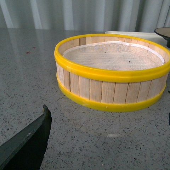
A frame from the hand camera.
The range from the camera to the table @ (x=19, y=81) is 28.6 centimeters.
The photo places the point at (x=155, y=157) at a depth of 14.7 centimeters.
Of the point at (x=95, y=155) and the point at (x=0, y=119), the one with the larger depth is the point at (x=0, y=119).
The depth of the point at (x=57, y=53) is 23.2 centimeters.
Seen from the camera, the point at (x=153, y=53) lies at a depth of 30.1 centimeters.
